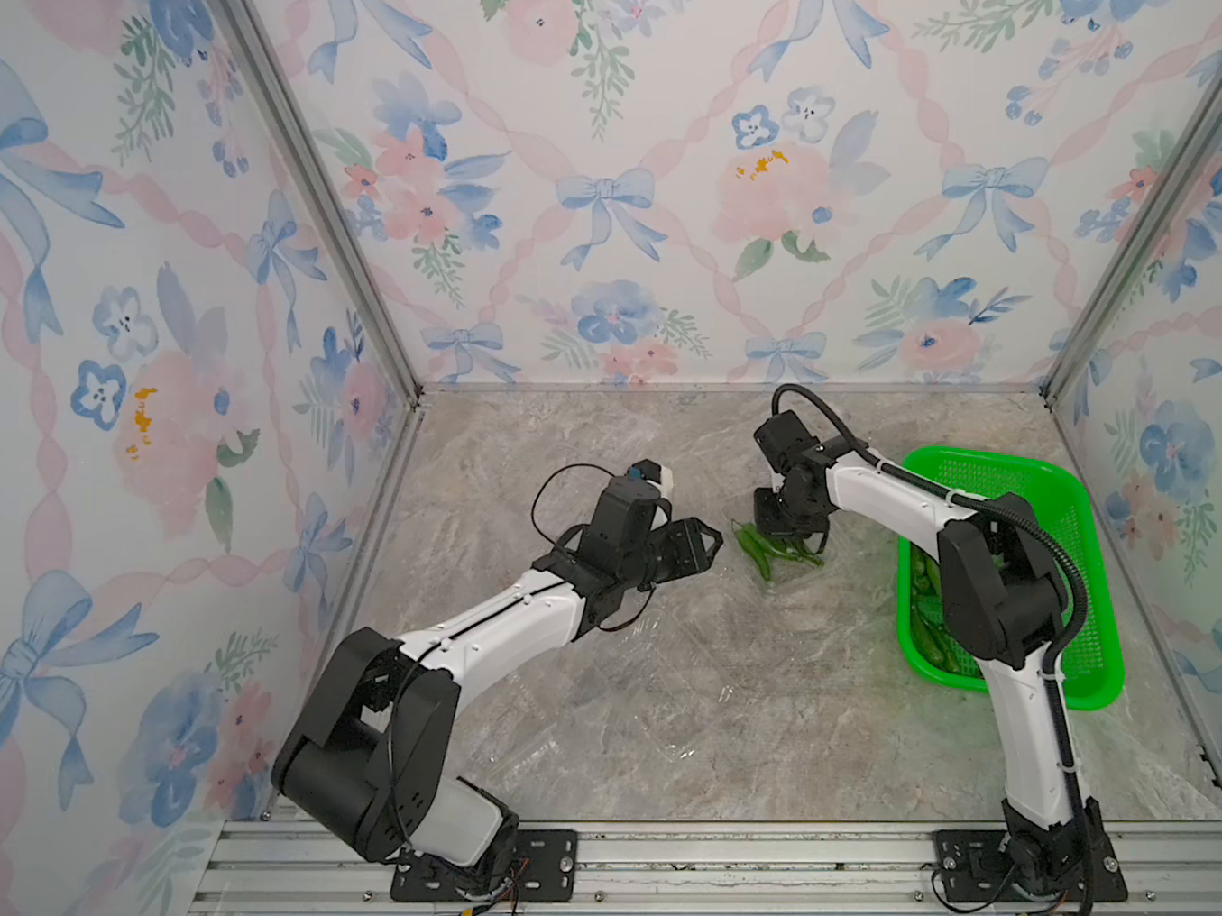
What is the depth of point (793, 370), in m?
1.241
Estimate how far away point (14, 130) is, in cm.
52.0
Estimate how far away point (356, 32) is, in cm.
81.6
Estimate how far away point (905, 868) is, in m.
0.775
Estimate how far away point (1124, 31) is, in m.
0.818
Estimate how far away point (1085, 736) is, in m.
0.852
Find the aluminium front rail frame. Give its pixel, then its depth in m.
(627, 874), 0.764 m
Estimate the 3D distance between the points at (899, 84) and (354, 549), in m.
1.042
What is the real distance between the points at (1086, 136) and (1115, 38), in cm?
12.1
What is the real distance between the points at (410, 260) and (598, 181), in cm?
33.0
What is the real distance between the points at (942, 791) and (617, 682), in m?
0.422
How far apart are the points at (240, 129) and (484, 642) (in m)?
0.718
